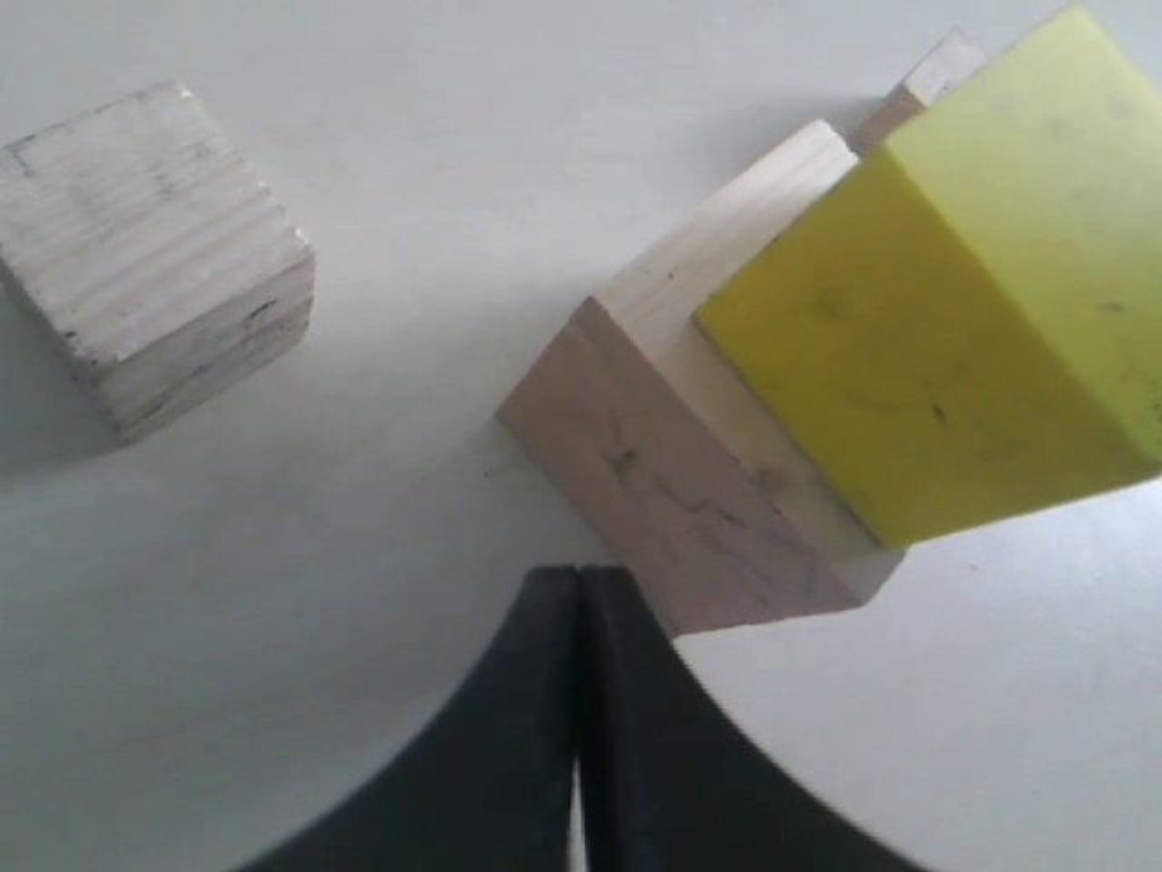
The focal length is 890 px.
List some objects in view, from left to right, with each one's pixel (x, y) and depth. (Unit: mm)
wooden block: [157, 260]; 178 mm
wooden block: [630, 409]; 189 mm
wooden block: [955, 59]; 293 mm
yellow block: [966, 329]; 129 mm

